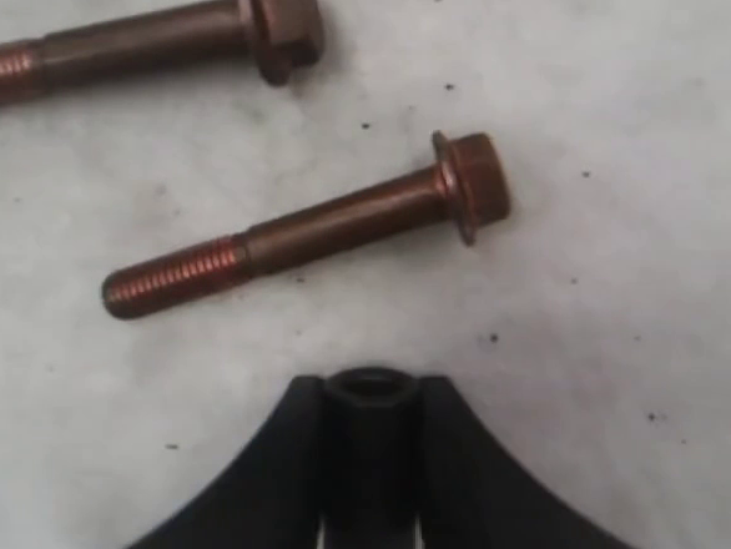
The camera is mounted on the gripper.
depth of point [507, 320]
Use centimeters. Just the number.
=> 12
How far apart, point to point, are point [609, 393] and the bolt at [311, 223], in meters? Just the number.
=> 0.07
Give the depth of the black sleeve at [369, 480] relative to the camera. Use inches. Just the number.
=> 4
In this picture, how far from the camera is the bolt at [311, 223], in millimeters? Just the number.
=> 107
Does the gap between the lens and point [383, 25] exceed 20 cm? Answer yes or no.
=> No.
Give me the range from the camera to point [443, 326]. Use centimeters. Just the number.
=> 12
